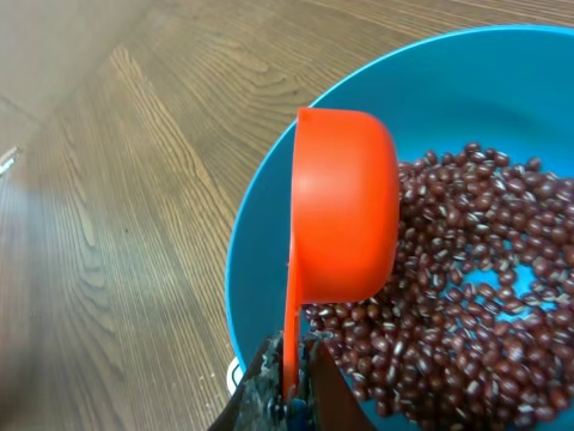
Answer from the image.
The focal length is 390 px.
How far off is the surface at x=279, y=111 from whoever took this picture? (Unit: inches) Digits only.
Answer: 14.9
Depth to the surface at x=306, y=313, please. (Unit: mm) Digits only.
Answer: 187
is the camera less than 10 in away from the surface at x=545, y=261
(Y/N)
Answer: Y.
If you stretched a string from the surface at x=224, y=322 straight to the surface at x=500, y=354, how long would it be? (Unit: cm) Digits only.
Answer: 20.1
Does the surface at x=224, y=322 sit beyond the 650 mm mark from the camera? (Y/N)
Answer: N.
